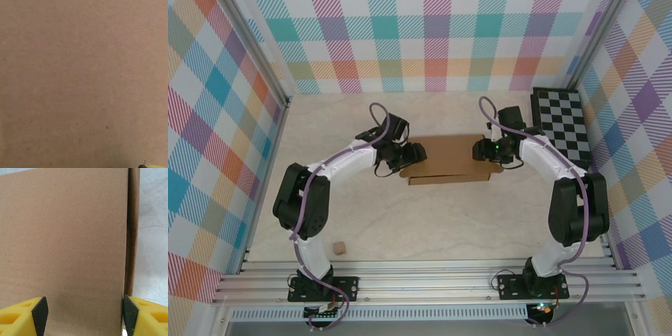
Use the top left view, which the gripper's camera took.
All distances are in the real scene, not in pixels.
Compute the norm of the vector from point (74, 62) to point (73, 3). Answer: approx. 2.4 cm
Looking at this photo, what's the depth of point (112, 129)? Answer: approx. 11.0 cm
Looking at this photo, what's the depth of point (73, 3)? Answer: approx. 10.7 cm
I'm wondering how far point (109, 21) is from point (78, 127). Answer: approx. 4.7 cm
Is point (94, 13) more in the foreground than point (28, 108)? Answer: no
Roughly how far is point (112, 129) from point (94, 13) in the actual scene? Answer: approx. 4.7 cm
the depth at point (109, 21)? Answer: approx. 11.8 cm
Depth of point (78, 127) from the viewer? Answer: approx. 10.0 cm
